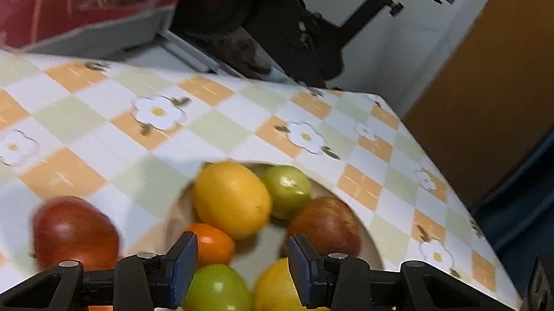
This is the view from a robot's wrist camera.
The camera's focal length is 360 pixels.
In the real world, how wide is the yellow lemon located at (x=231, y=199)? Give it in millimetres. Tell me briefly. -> Probably around 62 millimeters.
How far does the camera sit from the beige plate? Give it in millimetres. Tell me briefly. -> Somewhere near 286 millimeters.
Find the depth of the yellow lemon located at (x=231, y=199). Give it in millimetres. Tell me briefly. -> Estimated at 252 millimeters.
